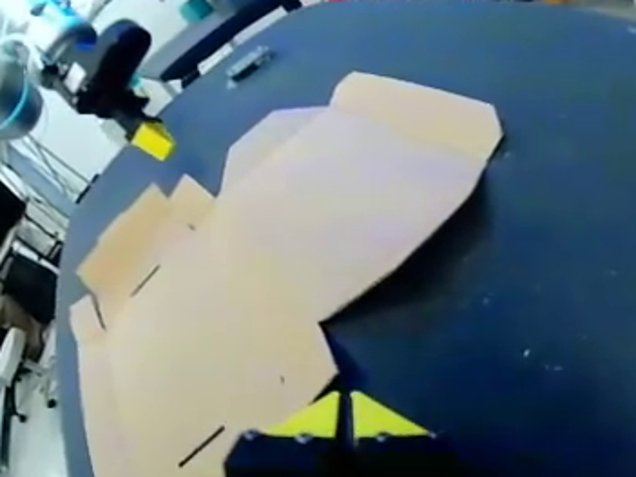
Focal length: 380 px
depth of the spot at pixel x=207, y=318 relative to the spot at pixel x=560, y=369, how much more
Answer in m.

Approx. 0.132 meters.

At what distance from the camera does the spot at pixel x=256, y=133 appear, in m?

Approx. 0.361 meters.

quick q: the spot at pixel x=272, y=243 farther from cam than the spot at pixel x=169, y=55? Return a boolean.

False

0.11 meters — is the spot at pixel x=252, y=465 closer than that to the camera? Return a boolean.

True

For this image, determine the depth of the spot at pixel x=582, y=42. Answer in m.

Approx. 0.245 meters.

